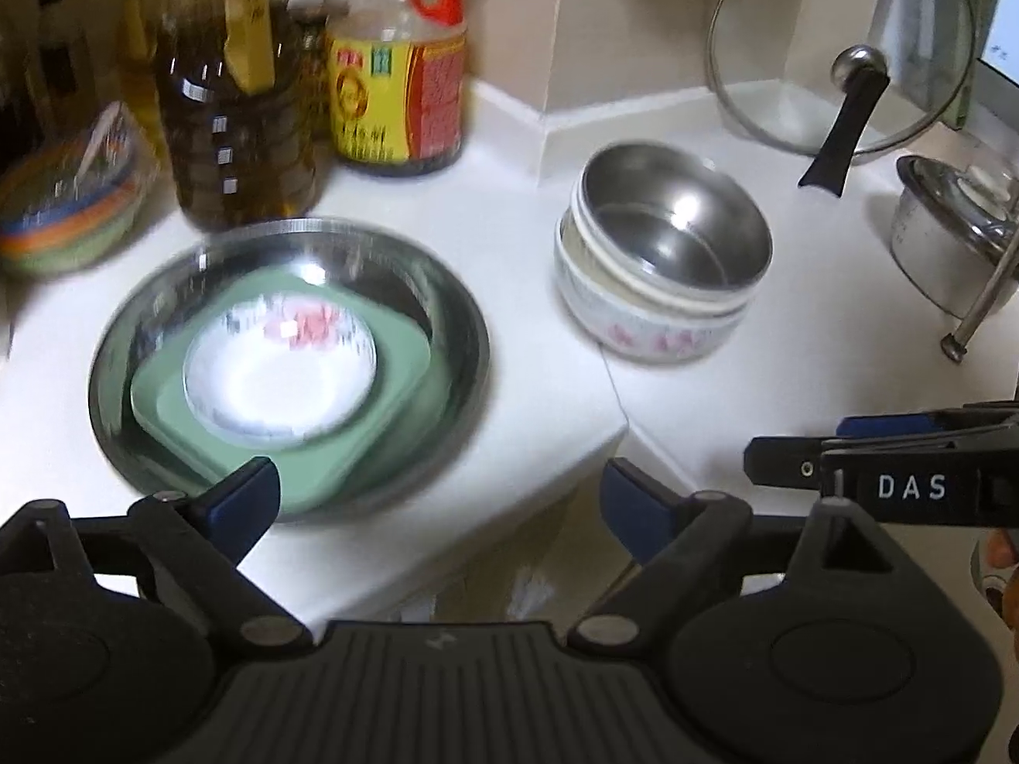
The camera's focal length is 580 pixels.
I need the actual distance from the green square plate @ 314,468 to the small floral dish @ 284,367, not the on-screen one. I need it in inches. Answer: around 3 inches
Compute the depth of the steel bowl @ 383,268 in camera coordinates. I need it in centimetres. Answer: around 35 centimetres
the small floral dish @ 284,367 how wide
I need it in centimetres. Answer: around 11 centimetres
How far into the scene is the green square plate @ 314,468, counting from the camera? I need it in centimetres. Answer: around 27 centimetres
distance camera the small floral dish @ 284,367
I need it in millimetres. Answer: around 315 millimetres
